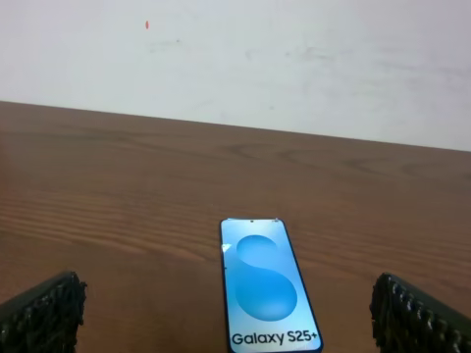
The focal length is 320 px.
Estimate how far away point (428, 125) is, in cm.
59.2
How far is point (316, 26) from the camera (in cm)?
52.5
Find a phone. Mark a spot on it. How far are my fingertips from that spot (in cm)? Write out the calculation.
Where the fingertips would meet: at (227, 289), depth: about 9.5 cm
Phone: at (269, 313), depth: about 27.0 cm
Forward = object depth - fingertip depth = 27.0 - 9.5 = 17.5 cm
Right of the fingertips: about 3.4 cm
Down from the fingertips: about 8.2 cm
Total distance = sqrt(forward^2 + right^2 + down^2) = sqrt(17.5^2 + 3.4^2 + 8.2^2) = 19.6 cm
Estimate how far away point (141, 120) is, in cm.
61.8
